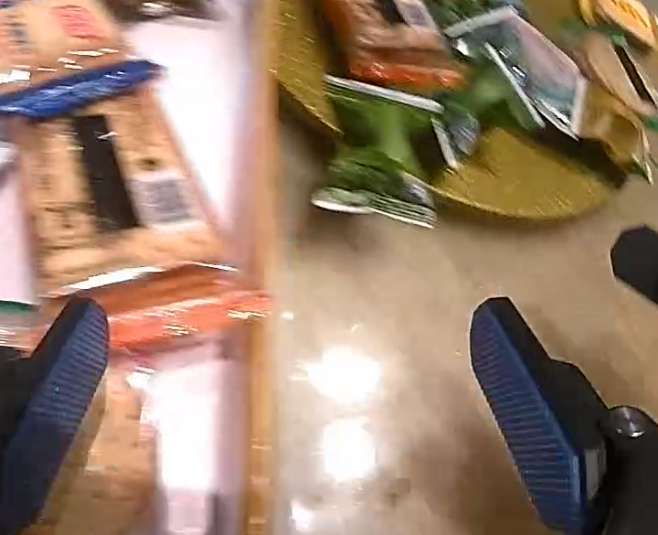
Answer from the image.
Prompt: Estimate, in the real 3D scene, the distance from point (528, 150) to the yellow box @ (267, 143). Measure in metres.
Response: 0.186 m

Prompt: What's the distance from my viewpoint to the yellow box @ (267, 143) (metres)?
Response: 0.184 m

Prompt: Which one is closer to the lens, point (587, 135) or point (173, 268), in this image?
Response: Point (173, 268)

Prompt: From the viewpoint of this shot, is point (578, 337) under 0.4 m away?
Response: Yes

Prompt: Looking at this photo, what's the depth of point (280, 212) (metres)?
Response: 0.260 m

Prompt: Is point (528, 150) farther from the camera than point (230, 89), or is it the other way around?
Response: Point (528, 150)

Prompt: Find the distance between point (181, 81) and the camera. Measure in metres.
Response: 0.230 m

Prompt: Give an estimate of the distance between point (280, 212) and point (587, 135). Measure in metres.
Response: 0.184 m

